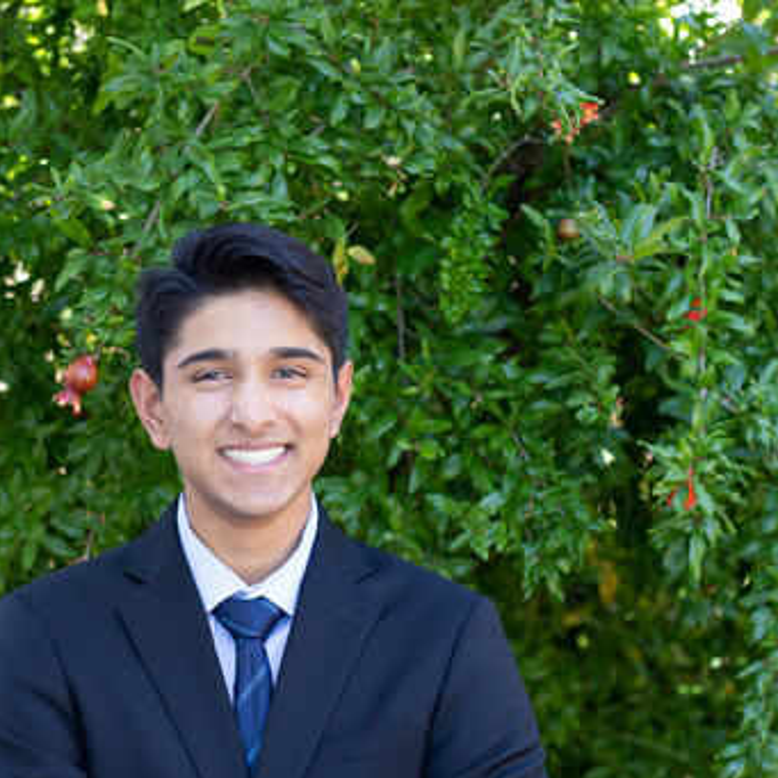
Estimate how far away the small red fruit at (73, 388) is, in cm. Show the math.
Edge pixels: (91, 354), (62, 407)
Actual span ≈ 9.6 cm
Span in pixels = sqrt((91 - 62)^2 + (407 - 354)^2) = 60 px
Focal length ≈ 1560 px
Depth = focal length * actual span / span in pixels = 1560 * 9.6 / 60 = 249.6 cm
